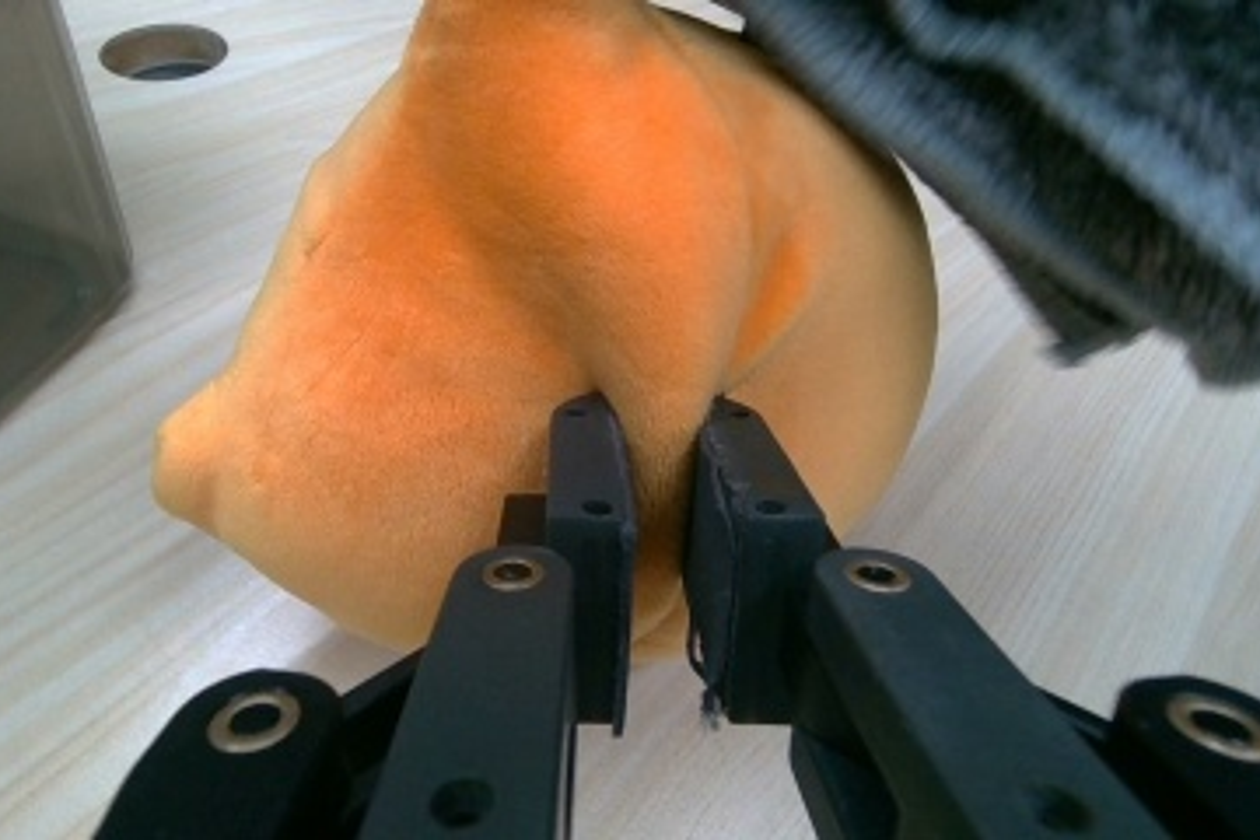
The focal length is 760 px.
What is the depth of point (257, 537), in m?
0.11
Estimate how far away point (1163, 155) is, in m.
0.10
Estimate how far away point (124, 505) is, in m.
0.19
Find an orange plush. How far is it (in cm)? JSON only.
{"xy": [544, 278], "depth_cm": 9.2}
